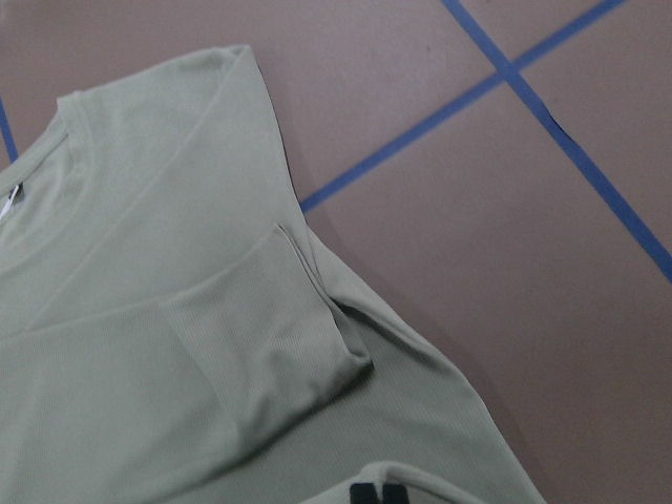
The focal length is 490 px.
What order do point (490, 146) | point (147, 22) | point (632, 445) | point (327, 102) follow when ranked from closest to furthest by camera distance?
1. point (632, 445)
2. point (490, 146)
3. point (327, 102)
4. point (147, 22)

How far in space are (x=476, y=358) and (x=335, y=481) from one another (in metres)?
0.115

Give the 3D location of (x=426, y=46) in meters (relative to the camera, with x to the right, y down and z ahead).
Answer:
(0.068, -0.156, 0.370)

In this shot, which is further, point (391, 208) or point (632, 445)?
point (391, 208)

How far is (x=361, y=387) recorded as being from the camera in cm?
31.1

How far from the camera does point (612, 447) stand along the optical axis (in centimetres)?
27.3

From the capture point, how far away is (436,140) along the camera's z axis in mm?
349

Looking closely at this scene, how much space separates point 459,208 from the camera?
1.088 feet

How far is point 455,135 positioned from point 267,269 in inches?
6.46

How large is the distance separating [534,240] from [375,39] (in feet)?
0.662

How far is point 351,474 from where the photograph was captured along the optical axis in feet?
0.973

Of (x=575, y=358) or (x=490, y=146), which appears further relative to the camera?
(x=490, y=146)

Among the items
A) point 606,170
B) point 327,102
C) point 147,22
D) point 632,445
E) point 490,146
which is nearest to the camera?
point 632,445

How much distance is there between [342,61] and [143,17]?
0.216 metres

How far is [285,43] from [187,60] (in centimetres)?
8.9

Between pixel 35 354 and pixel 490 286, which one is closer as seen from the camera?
pixel 490 286

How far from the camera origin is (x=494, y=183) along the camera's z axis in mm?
330

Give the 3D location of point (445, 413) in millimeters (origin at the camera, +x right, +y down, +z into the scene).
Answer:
(65, 98, 291)

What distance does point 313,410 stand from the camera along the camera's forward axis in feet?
1.040

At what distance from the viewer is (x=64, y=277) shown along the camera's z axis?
0.400 metres

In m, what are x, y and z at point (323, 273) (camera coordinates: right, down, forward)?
(-0.009, 0.016, 0.335)

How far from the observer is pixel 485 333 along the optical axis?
307 mm

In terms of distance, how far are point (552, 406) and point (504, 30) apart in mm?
263
